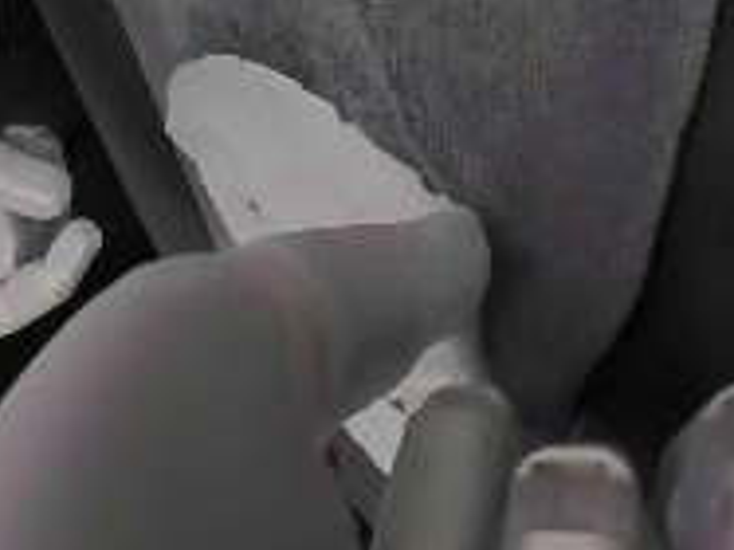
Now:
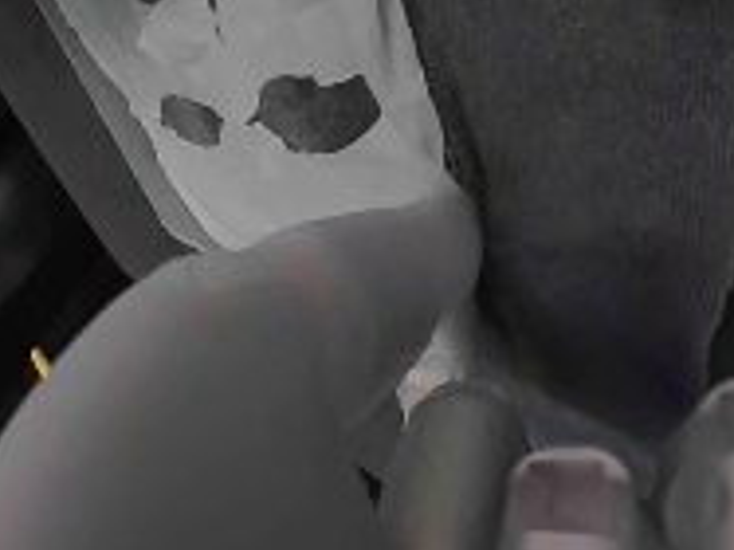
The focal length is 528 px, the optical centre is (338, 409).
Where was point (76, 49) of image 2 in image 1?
[202, 198]
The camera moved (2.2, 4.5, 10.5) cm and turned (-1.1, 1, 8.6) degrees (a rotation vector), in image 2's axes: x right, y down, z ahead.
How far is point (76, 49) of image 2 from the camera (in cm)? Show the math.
In image 1: (202, 198)
Lens distortion: too large to triangulate
Depth: about 23.3 cm
